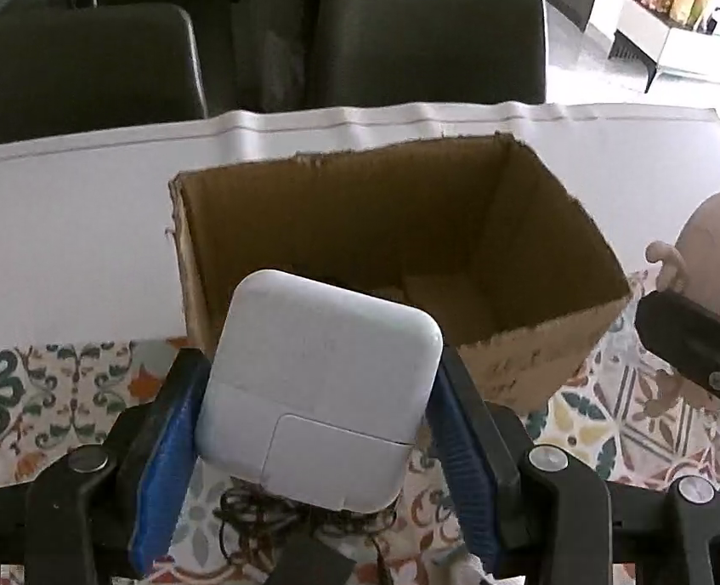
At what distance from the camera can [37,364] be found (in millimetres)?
362

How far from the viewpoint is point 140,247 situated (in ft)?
1.47

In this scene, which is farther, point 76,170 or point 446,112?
point 446,112

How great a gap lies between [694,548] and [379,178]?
0.30m

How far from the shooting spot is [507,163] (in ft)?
1.16

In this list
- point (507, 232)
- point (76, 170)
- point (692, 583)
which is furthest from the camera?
point (76, 170)

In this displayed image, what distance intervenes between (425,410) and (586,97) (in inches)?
97.72

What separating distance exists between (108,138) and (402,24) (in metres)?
0.46

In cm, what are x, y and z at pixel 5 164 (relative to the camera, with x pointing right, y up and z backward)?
(-41.5, 14.0, -49.8)

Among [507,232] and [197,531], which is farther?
[507,232]

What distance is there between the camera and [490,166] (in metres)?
0.35

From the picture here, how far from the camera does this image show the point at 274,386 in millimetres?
99

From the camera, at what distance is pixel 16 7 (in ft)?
3.64

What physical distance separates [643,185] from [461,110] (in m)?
0.25

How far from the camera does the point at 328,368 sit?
10.0 centimetres

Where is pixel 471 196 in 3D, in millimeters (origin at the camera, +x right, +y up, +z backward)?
(82, 68, -372)

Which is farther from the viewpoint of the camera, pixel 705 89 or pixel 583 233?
pixel 705 89

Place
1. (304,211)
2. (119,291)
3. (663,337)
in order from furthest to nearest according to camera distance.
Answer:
1. (119,291)
2. (304,211)
3. (663,337)

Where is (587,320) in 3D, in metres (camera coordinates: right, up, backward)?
(0.119, -0.017, -0.255)

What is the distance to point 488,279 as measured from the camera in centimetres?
41.7

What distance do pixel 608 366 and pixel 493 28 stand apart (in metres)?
0.57

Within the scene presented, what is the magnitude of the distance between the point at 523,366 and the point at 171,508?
22.4 centimetres

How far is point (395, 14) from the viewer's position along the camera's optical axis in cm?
70.2
